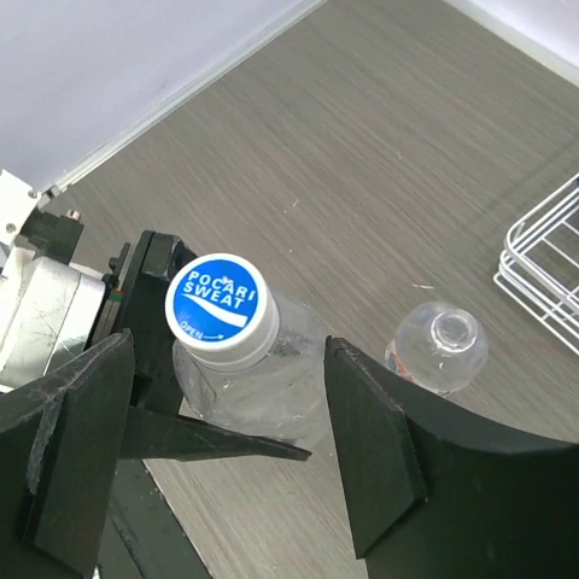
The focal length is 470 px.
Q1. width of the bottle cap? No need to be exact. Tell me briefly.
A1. Maybe 1 in.

